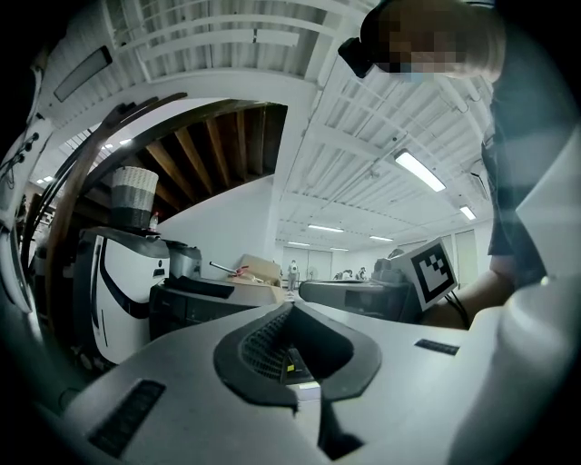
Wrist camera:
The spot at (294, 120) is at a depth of 110.7 centimetres.
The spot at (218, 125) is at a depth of 105.5 centimetres.
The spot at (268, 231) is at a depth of 225.2 centimetres.
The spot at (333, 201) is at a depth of 321.7 centimetres.
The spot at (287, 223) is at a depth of 508.7 centimetres.
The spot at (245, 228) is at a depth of 202.8 centimetres.
